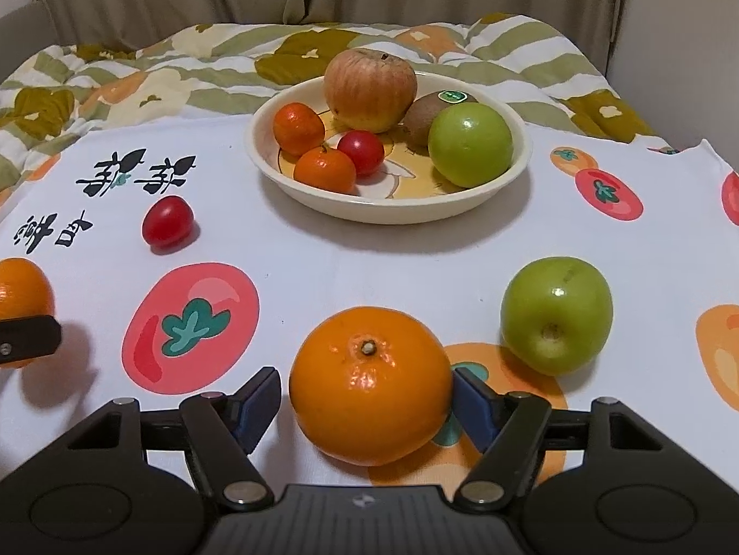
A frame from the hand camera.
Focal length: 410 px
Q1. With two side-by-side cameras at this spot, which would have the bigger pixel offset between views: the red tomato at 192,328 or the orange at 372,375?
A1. The orange

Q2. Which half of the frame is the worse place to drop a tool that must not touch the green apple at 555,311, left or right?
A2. Right

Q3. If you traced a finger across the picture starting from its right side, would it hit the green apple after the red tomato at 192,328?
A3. No

